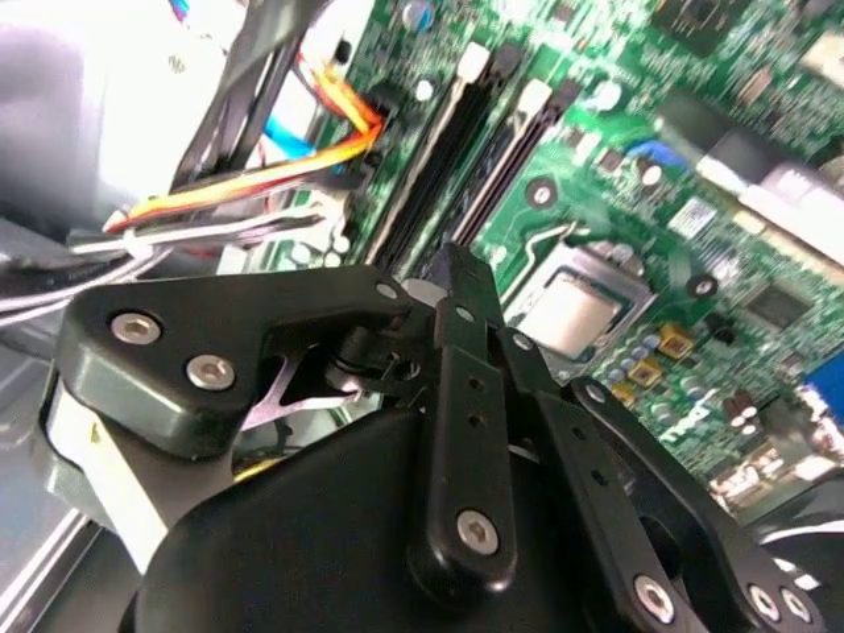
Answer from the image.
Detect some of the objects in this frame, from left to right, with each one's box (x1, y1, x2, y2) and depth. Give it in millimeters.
- black cable bundle: [0, 253, 128, 298], 154 mm
- orange and yellow cable: [108, 62, 382, 232], 157 mm
- black cable bundle: [173, 0, 331, 190], 110 mm
- green computer motherboard: [346, 0, 844, 477], 175 mm
- black RAM module: [365, 44, 522, 272], 169 mm

